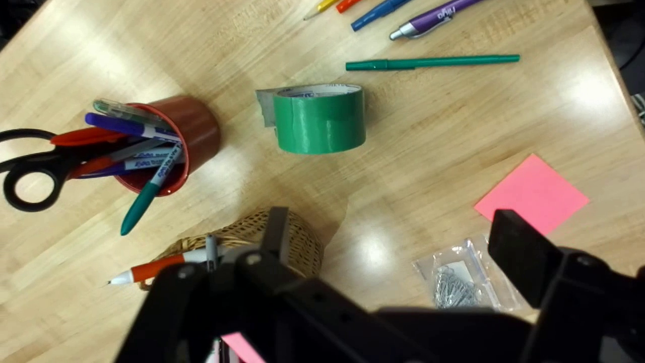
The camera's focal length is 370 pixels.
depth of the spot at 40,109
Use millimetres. 435 millimetres
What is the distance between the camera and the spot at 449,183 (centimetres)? 38.7 centimetres
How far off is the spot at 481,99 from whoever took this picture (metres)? 0.350 metres
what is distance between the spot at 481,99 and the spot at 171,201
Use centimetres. 36.8 centimetres
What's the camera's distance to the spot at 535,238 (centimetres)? 13.0 centimetres
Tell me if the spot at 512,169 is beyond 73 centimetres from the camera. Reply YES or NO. NO
